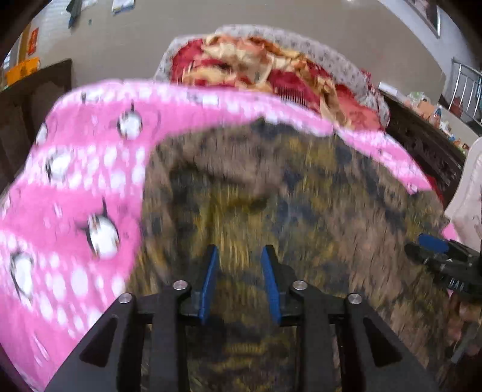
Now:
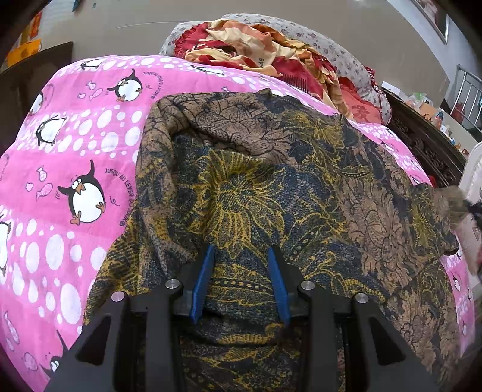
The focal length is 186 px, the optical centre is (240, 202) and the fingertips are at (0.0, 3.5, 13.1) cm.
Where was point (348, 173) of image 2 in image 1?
[339, 197]
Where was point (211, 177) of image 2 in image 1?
[210, 211]
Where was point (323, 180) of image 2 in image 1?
[313, 208]
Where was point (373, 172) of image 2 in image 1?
[365, 190]
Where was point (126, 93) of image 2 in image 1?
[127, 130]
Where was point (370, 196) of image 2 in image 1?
[361, 216]
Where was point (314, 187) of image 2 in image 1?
[305, 214]
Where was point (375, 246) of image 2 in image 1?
[364, 263]
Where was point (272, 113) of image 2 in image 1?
[266, 145]
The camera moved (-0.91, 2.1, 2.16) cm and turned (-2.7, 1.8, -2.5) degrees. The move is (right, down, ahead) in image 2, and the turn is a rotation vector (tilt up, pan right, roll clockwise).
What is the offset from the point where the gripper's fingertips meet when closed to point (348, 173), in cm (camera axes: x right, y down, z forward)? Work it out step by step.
Match in image 1: (339, 197)
Lens distortion: too large to triangulate
Estimated depth ≈ 18.6 cm
Right of the camera ≈ 12.4 cm
Down from the camera ≈ -3.3 cm
From the fingertips = (right, down, depth) - fingertips = (12.4, -3.3, 18.6) - (0.0, 3.5, 13.1) = (12.4, -6.8, 5.5) cm
Between the fingers? no
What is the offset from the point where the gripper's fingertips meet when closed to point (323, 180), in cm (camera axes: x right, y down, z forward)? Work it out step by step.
Match in image 1: (313, 208)
Lens distortion: too large to triangulate
Estimated depth ≈ 16.3 cm
Right of the camera ≈ 7.8 cm
Down from the camera ≈ -2.0 cm
From the fingertips = (right, down, depth) - fingertips = (7.8, -2.0, 16.3) - (0.0, 3.5, 13.1) = (7.8, -5.5, 3.2) cm
Between the fingers? no
